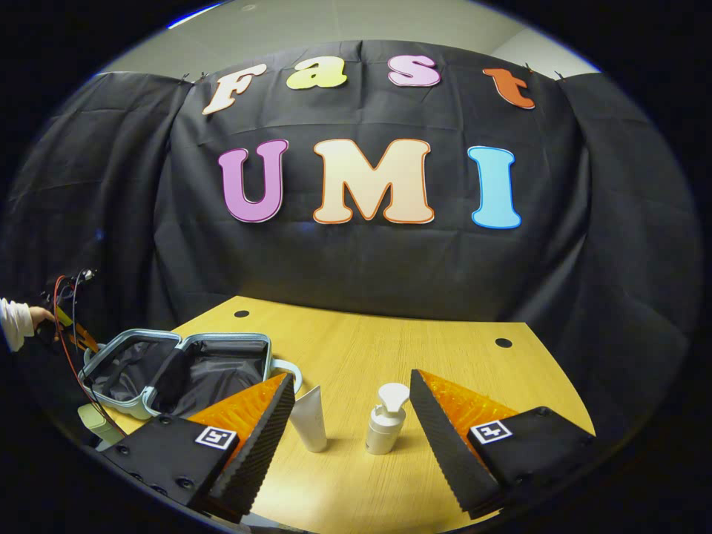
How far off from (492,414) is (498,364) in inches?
20.33

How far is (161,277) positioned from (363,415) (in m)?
0.99

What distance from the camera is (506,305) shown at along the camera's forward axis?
0.67 metres

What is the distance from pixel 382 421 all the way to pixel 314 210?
2.071 ft

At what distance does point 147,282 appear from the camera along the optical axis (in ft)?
2.31

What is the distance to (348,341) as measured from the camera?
0.60 m

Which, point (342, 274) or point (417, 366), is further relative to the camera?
point (342, 274)

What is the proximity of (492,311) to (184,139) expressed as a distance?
1.40 meters

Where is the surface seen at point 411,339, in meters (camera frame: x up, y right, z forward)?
(-0.222, 0.152, 0.606)

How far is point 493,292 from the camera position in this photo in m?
0.66

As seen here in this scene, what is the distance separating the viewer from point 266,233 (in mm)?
726

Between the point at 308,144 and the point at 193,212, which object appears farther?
the point at 193,212

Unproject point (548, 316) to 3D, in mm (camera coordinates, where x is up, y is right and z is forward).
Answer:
(-194, 707, 636)

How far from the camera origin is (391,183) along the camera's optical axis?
63.9cm

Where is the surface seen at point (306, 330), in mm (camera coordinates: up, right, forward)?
(-205, -141, 644)

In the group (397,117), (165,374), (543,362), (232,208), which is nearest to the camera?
(165,374)

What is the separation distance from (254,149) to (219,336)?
25.85 inches

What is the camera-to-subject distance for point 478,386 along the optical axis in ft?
1.30

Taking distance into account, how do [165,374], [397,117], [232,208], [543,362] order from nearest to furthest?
1. [165,374]
2. [543,362]
3. [397,117]
4. [232,208]

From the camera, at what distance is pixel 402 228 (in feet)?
2.17

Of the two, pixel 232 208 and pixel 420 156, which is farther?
pixel 232 208

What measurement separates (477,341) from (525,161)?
2.158 feet

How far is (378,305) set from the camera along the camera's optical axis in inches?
29.03
